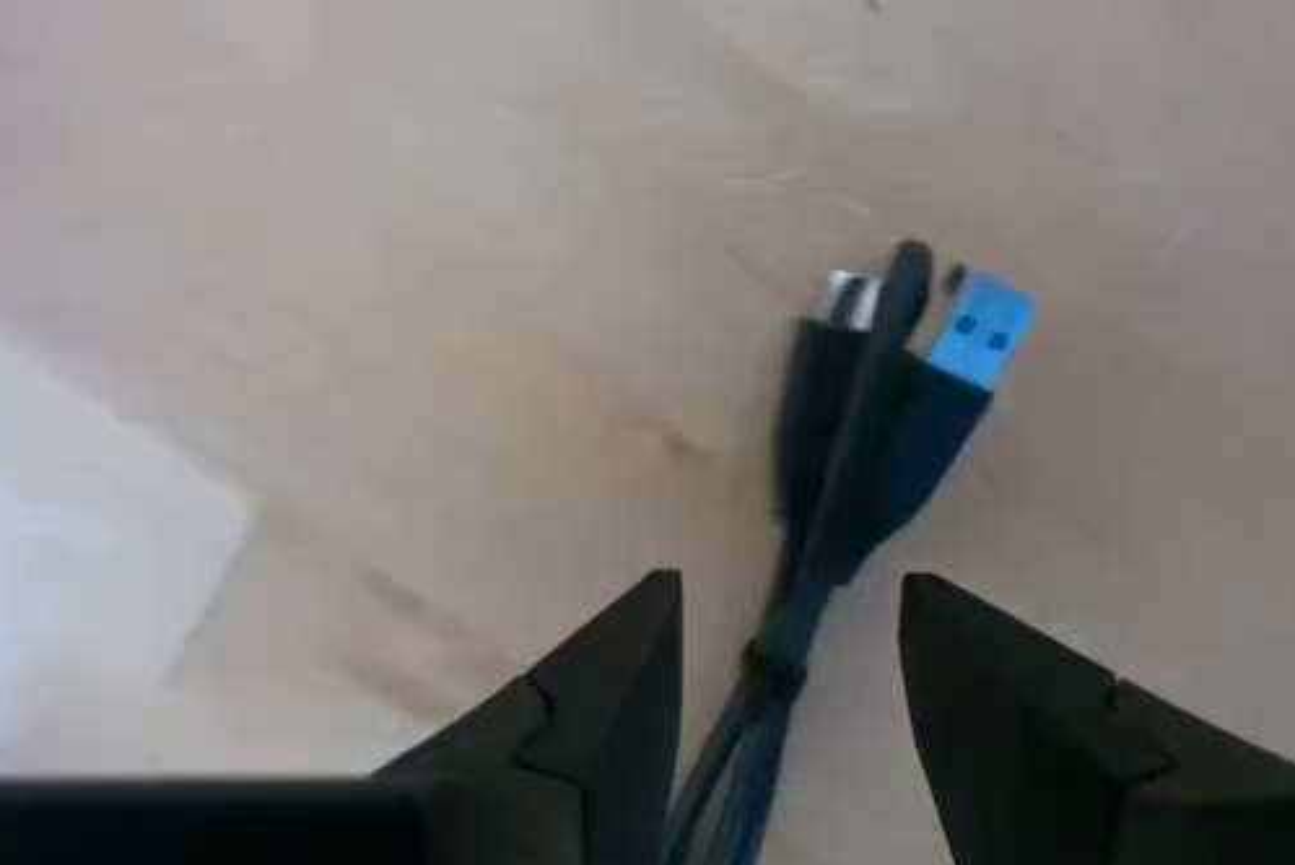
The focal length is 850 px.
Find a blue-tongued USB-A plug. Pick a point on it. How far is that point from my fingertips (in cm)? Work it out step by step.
Where the fingertips would meet: pixel (800, 607), depth ≈ 10.9 cm
Blue-tongued USB-A plug: pixel (979, 336), depth ≈ 11.3 cm
Forward = object depth − fingertip depth = 11.3 − 10.9 = 0.4 cm
Right of the fingertips ≈ 2.4 cm
Down from the fingertips ≈ -3.5 cm
Straight-line distance = √(forward² + right² + down²) = √(0.4² + 2.4² + (-3.5)²) = 4.3 cm
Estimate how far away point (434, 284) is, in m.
0.119
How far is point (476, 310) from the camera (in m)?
0.120
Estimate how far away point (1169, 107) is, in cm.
10.7
